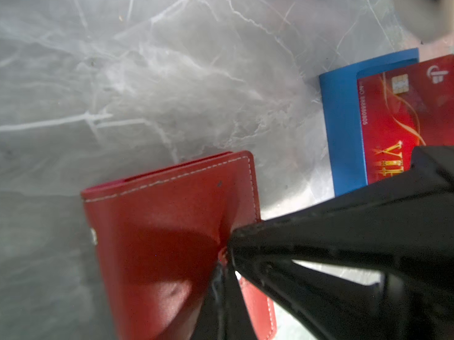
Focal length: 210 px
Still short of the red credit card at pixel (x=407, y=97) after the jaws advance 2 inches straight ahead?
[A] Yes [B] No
[A]
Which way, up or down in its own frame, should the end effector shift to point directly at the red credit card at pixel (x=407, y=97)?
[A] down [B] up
[B]
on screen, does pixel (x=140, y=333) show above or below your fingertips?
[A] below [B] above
[A]
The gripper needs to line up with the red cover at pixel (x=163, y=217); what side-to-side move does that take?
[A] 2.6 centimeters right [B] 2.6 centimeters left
[B]
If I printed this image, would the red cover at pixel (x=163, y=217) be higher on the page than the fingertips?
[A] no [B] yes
[B]
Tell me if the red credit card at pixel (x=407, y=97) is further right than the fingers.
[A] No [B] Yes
[B]
